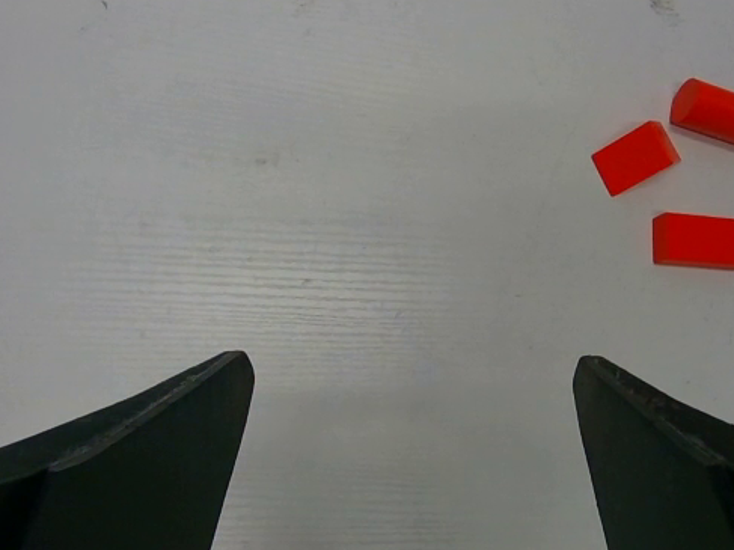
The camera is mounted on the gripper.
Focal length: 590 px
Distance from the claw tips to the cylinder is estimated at 24.7 centimeters.
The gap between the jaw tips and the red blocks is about 21.5 centimeters.
